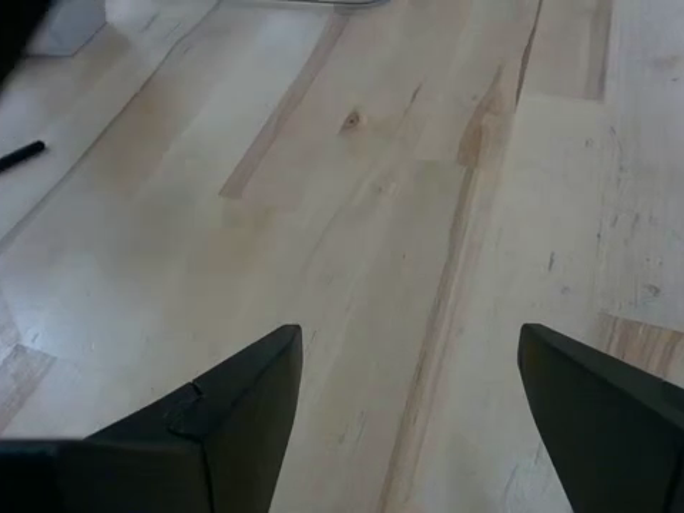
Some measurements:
What's the camera's distance to the spot at x=137, y=378 in inches?
roughly 7.1 in
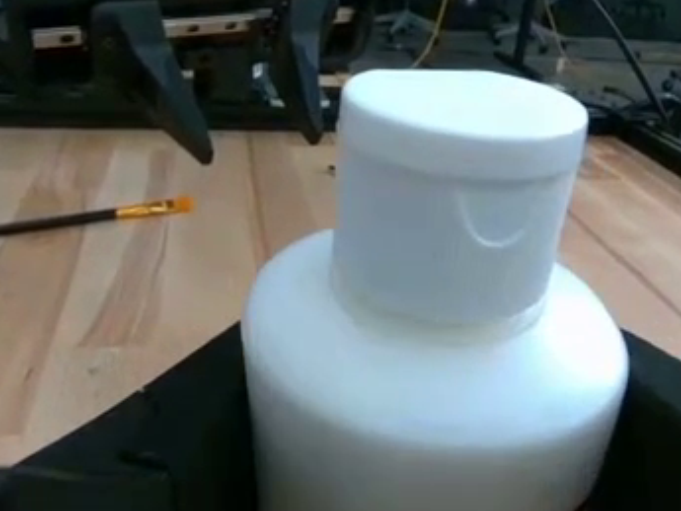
What's the camera's distance to the spot at x=579, y=73 in inches?
roughly 167.2 in
